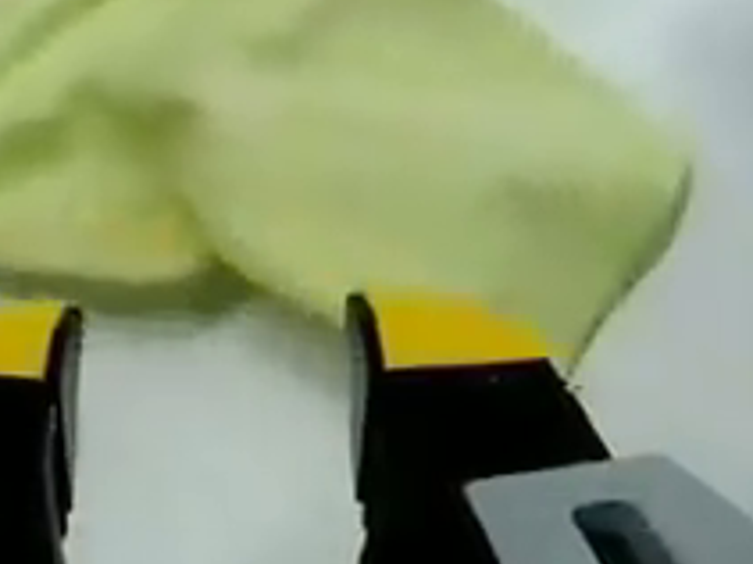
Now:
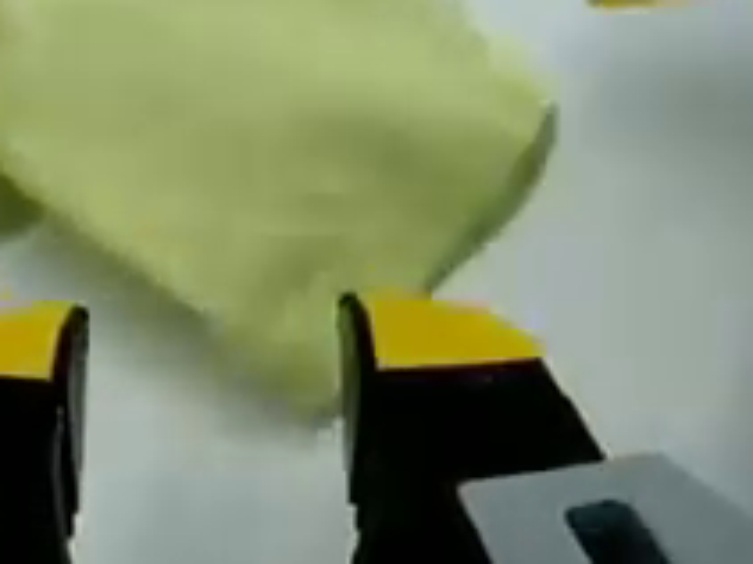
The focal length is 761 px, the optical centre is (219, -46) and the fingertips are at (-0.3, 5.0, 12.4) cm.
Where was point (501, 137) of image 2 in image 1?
[649, 192]
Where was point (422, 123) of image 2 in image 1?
[582, 188]
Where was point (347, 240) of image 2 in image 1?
[527, 295]
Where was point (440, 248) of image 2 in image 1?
[598, 294]
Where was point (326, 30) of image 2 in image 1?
[493, 109]
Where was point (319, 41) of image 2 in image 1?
[491, 119]
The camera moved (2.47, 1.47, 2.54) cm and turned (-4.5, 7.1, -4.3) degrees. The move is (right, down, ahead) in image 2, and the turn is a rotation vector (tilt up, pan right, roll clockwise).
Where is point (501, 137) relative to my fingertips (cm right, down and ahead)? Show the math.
In image 1: (649, 192)
Lens distortion: too large to triangulate
Estimated depth ≈ 19.8 cm
Right of the camera ≈ 7.9 cm
Down from the camera ≈ 5.1 cm
From the fingertips = (right, down, depth) − fingertips = (7.9, 5.1, 19.8) − (-0.3, 5.0, 12.4) = (8.2, 0.1, 7.4) cm
Between the fingers? no
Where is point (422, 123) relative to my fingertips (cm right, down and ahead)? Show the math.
In image 1: (582, 188)
Lens distortion: too large to triangulate
Estimated depth ≈ 18.9 cm
Right of the camera ≈ 5.3 cm
Down from the camera ≈ 4.4 cm
From the fingertips = (right, down, depth) − fingertips = (5.3, 4.4, 18.9) − (-0.3, 5.0, 12.4) = (5.6, -0.6, 6.5) cm
Between the fingers? no
